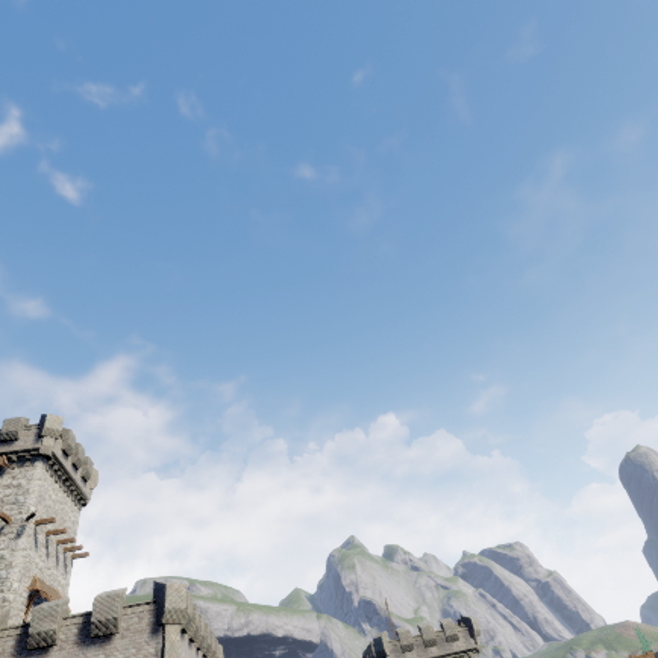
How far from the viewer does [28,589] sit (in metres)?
33.7

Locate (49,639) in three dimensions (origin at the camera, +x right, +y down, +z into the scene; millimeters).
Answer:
(-14217, 15492, 25204)

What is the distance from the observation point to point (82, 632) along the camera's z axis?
2578 cm

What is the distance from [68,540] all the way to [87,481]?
21.7 feet

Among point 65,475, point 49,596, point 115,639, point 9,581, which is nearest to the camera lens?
point 115,639

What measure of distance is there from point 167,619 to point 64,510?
20092 millimetres

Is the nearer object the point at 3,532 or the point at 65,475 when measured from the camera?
the point at 3,532

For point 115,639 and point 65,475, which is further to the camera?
point 65,475

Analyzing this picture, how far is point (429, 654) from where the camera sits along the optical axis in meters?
54.0

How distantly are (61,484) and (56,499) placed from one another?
4.00 ft

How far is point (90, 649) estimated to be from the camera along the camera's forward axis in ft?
83.2

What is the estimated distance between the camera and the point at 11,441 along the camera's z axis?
3762 centimetres

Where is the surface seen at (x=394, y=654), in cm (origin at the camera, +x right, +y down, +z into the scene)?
(684, 3411, 5379)

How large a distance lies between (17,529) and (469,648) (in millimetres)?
46516

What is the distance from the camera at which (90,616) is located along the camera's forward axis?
2629 centimetres

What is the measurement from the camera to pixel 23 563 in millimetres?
33432

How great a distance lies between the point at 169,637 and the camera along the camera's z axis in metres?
25.9

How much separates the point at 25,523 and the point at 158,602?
571 inches

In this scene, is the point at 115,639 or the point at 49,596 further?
the point at 49,596

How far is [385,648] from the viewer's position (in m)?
53.7

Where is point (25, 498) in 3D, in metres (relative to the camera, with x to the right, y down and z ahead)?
(-22.17, 12.02, 35.53)

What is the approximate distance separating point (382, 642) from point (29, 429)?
137 feet

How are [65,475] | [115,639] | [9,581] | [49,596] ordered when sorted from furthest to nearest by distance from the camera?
[65,475] → [49,596] → [9,581] → [115,639]
